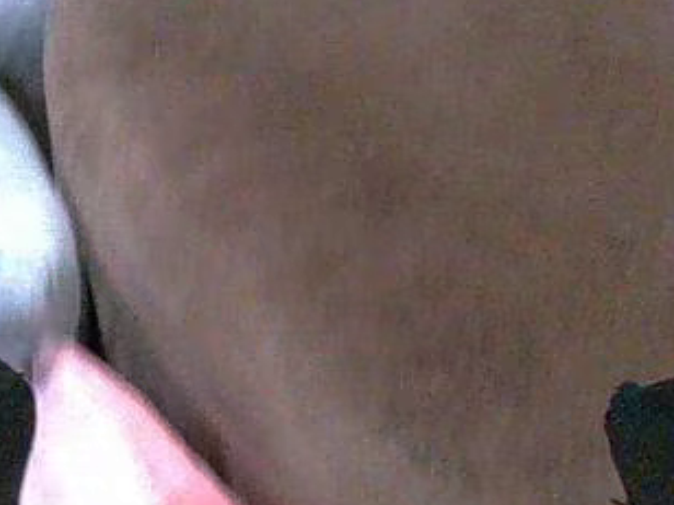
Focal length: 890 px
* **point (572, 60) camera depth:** 38.3 cm
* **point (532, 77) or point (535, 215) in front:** point (535, 215)
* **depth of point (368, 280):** 29.5 cm
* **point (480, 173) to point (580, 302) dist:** 6.4 cm
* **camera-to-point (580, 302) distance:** 28.8 cm
